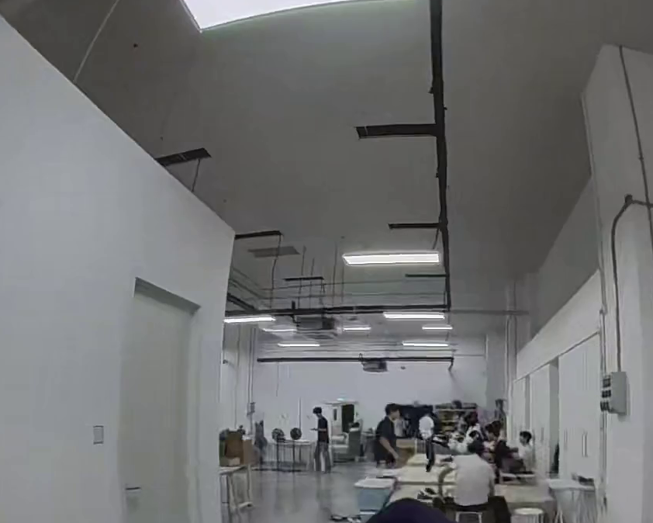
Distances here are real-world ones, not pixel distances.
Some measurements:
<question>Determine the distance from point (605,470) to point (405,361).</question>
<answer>4.27 metres</answer>
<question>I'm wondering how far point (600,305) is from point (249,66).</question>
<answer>4.73 metres</answer>
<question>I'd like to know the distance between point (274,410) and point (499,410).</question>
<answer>4.00 metres</answer>
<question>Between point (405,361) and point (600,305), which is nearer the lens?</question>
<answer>Point (600,305)</answer>
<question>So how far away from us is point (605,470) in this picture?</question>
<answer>3.20 metres</answer>
